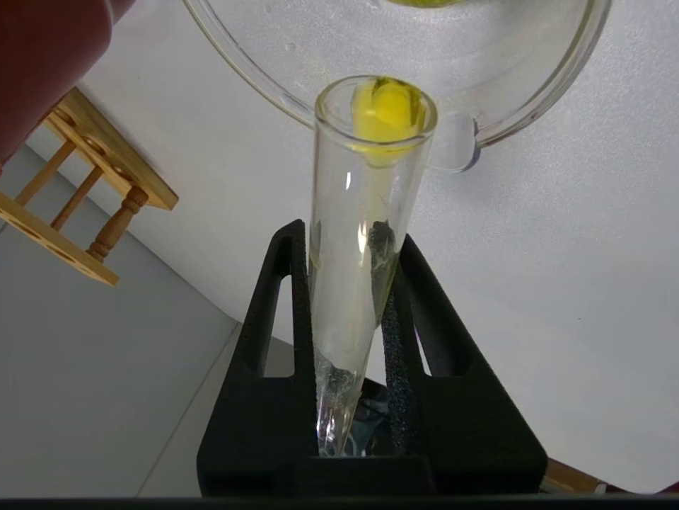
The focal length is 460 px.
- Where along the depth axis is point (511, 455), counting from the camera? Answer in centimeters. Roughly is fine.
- Measured from the camera, point (511, 455) is 7 centimetres away.
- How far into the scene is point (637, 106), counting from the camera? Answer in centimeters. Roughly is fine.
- The camera is separated from point (637, 106) by 12 centimetres.
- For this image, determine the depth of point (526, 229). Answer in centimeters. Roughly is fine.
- Point (526, 229) has a depth from the camera of 19 centimetres.
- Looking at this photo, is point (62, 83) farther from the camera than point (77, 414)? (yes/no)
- No
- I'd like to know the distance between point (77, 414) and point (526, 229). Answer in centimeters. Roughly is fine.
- The straight-line distance between point (77, 414) and point (526, 229) is 61 centimetres.
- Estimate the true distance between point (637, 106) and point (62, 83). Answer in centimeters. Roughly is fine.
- distance from point (637, 106) to point (62, 83) is roughly 17 centimetres
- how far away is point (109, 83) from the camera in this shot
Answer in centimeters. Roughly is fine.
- Point (109, 83) appears at a camera distance of 25 centimetres.
